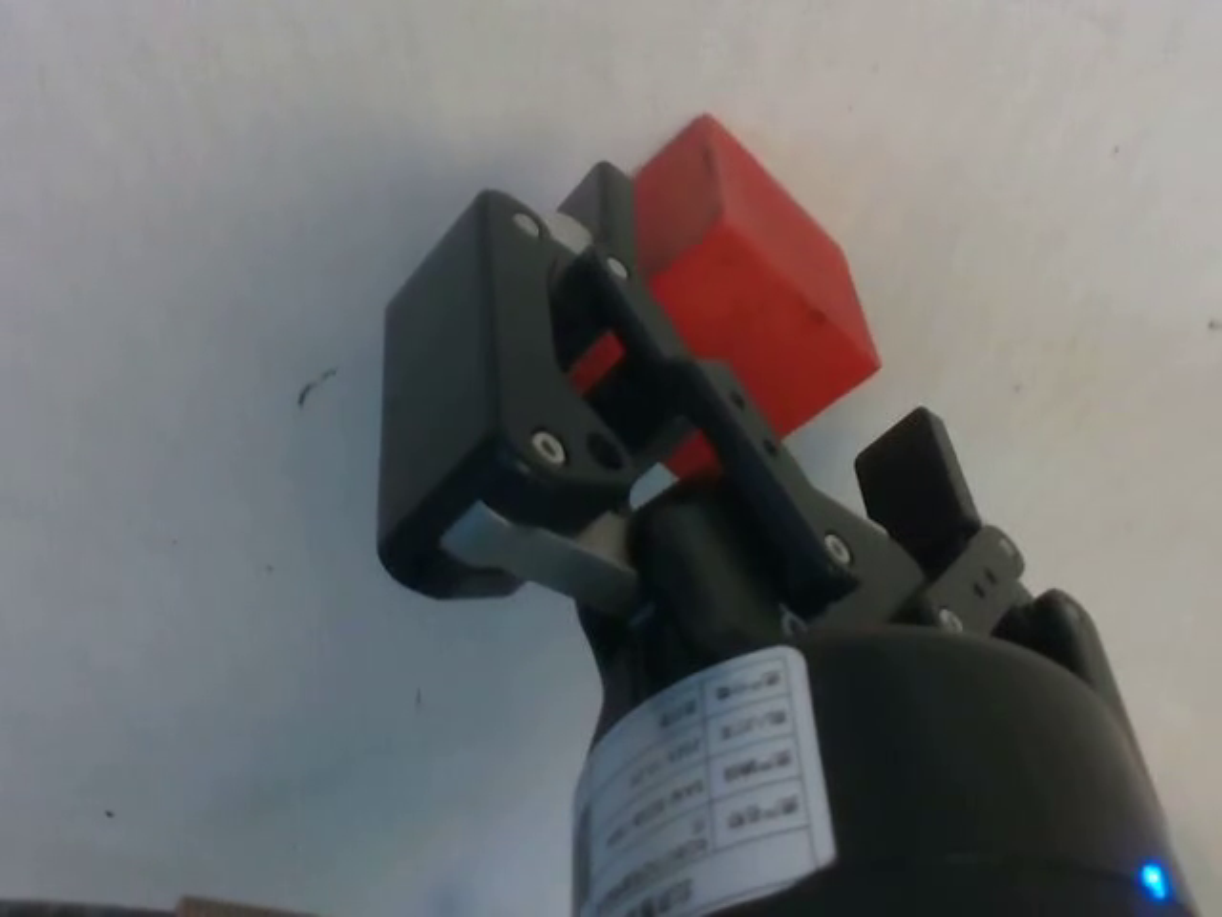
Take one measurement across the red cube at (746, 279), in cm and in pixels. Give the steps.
Real size ~ 6.7 cm
Edge pixels: (643, 169), (850, 389)
Size in pixels = sqrt((850 - 643)**2 + (389 - 169)**2) = 302 px
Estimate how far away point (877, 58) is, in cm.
24.4
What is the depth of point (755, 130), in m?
0.254
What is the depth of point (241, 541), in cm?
33.2
